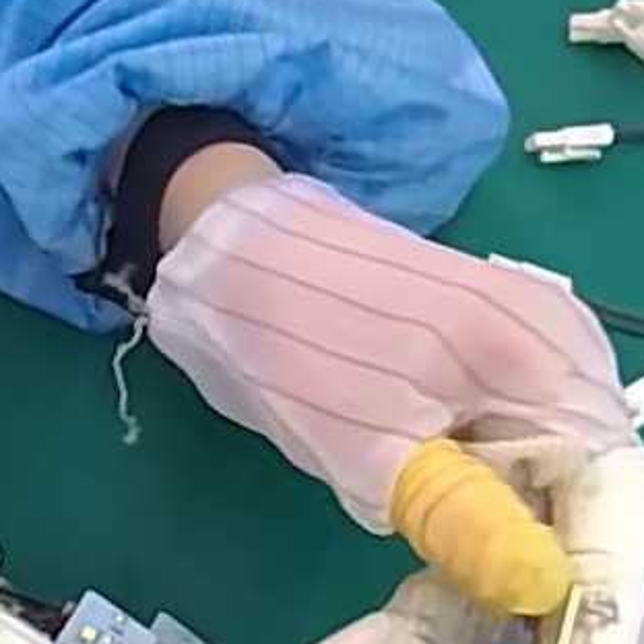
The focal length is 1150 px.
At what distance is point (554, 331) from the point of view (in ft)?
0.680

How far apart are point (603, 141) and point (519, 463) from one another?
0.625 feet

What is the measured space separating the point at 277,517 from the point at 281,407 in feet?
0.324

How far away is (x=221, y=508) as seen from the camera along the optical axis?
31.9 cm

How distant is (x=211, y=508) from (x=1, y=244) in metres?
0.093

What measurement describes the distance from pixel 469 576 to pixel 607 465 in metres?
0.032

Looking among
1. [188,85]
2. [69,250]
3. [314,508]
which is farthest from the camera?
[314,508]

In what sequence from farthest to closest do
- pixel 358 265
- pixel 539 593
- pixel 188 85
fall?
pixel 188 85 > pixel 358 265 > pixel 539 593

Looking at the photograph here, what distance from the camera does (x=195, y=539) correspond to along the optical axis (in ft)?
1.059

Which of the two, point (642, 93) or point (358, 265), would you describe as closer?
point (358, 265)

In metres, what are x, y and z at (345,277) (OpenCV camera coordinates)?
(0.004, -0.008, 0.223)

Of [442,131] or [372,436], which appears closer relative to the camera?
[372,436]

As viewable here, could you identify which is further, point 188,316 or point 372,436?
point 188,316

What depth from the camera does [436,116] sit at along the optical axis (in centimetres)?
28.5

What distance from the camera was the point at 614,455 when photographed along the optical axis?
200 mm

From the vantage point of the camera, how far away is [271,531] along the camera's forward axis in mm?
312

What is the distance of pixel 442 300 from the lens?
0.701 ft

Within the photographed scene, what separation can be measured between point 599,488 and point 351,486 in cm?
4.4

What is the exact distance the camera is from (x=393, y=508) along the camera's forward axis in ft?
0.679

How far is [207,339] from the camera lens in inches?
9.15

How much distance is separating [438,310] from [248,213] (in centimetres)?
4.9

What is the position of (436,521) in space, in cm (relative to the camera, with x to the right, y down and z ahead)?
(2.0, 3.5, 20.0)

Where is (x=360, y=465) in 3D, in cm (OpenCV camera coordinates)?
(0.7, 2.6, 21.0)
